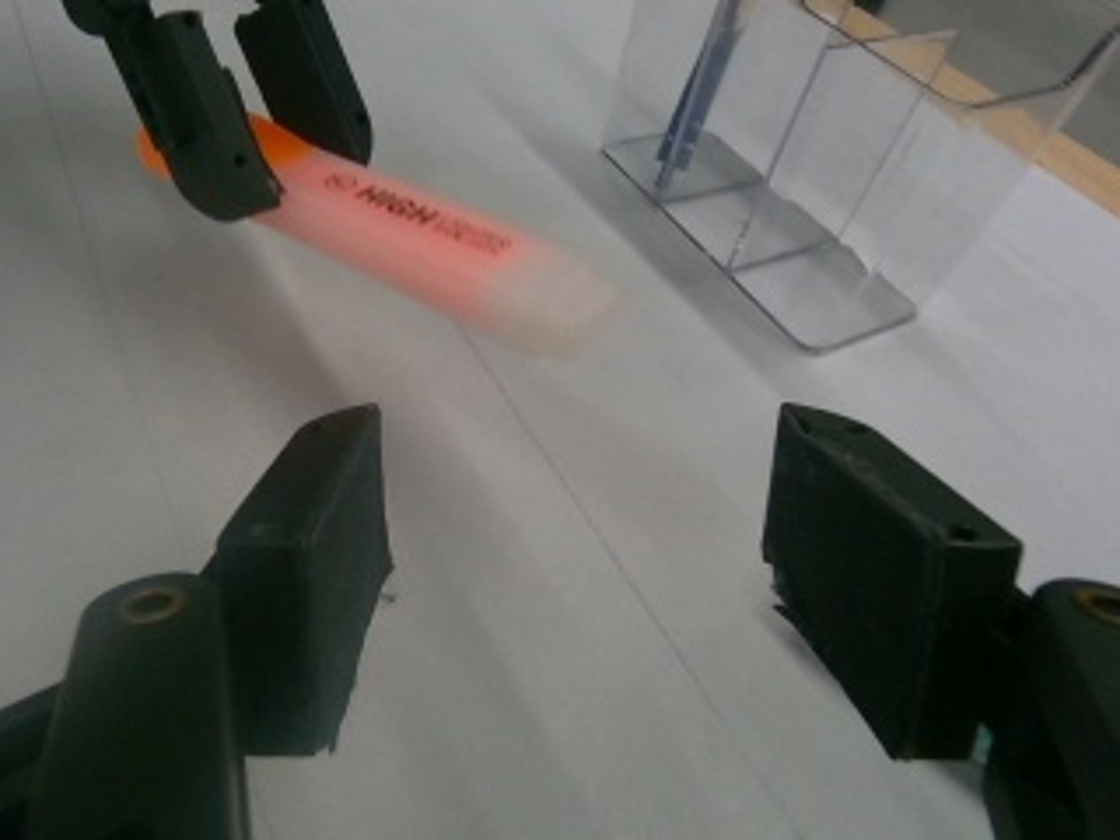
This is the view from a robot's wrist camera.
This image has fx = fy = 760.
What would a ruler say the unreadably labelled glue stick at [453, 253] is, lengthwise? Round it.
7 cm
Could you tell me the width of the unreadably labelled glue stick at [453, 253]? Round it.
2 cm
What distance separates the unreadably labelled glue stick at [453, 253] from the camera? Round it.
15 cm
